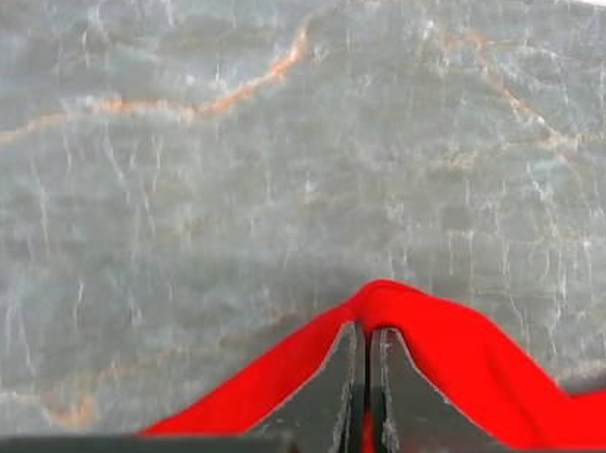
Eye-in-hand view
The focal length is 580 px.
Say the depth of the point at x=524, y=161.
about 0.314m
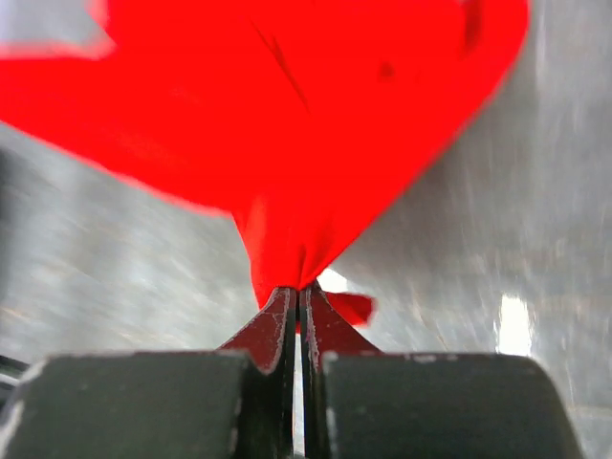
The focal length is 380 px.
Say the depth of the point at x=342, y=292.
about 0.320m
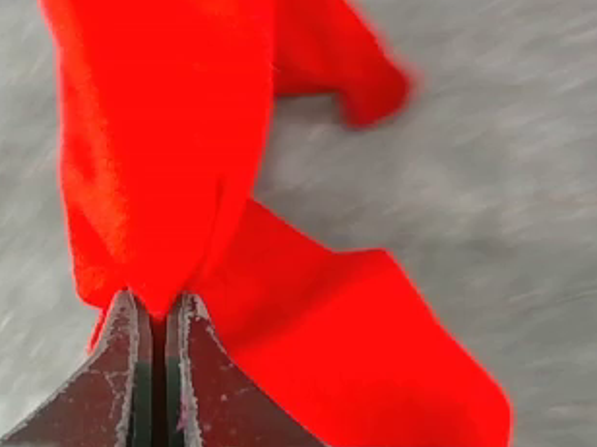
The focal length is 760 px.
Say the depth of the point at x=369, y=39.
about 0.531m
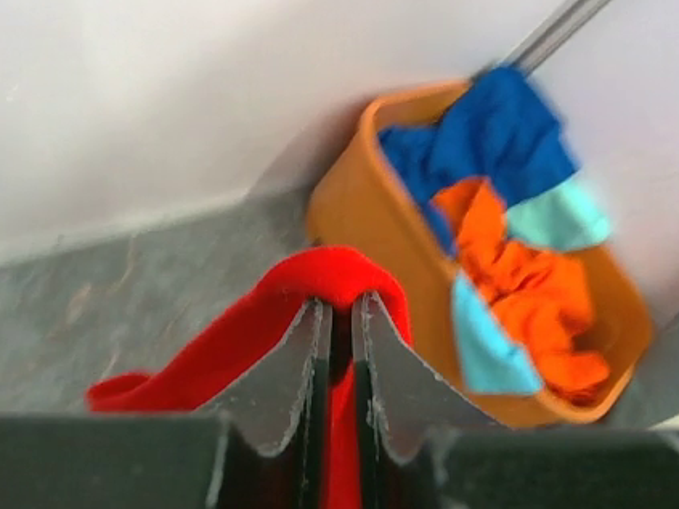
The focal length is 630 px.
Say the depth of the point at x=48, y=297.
about 0.539m
